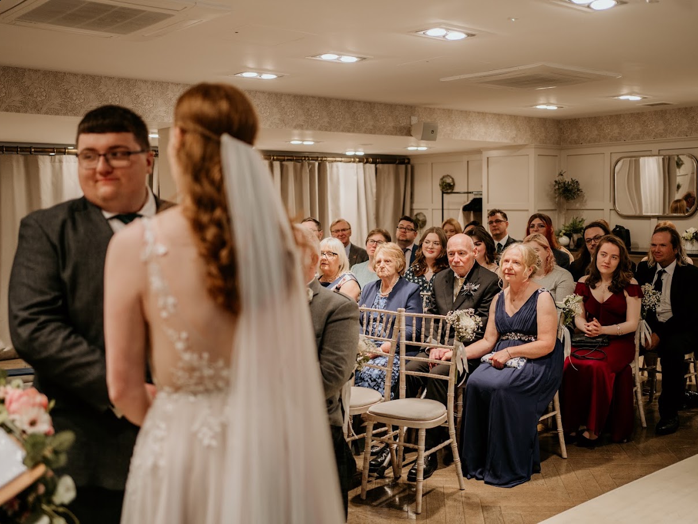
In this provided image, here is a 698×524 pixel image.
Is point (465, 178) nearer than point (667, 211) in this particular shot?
No

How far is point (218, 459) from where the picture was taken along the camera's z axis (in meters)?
1.54

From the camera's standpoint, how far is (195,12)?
3460 mm

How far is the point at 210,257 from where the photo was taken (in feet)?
4.70

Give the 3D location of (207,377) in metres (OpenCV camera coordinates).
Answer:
(-0.30, 0.24, 1.52)

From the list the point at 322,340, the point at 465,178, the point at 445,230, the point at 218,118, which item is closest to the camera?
the point at 218,118

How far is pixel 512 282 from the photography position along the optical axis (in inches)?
166

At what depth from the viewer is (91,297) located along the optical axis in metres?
1.73

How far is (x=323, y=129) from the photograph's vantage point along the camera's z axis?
689 centimetres

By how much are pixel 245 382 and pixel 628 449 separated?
149 inches

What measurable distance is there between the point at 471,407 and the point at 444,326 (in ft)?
2.79

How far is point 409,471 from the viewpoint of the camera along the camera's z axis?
13.4ft

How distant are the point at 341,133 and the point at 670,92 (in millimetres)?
3184

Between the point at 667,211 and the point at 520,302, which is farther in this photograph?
the point at 667,211

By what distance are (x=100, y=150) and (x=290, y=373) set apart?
27.2 inches

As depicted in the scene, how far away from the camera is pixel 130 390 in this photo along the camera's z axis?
153 centimetres

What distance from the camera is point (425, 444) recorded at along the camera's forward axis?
4120 millimetres

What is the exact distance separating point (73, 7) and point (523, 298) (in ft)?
9.22

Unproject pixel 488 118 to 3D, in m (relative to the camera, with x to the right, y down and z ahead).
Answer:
(1.61, -1.66, 8.32)

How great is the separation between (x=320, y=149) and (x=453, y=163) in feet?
7.32

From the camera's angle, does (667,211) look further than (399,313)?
Yes

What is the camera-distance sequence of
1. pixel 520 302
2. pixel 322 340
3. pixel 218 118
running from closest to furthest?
pixel 218 118, pixel 322 340, pixel 520 302

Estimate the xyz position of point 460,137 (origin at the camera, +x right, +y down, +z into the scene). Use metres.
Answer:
(1.25, -1.39, 8.06)
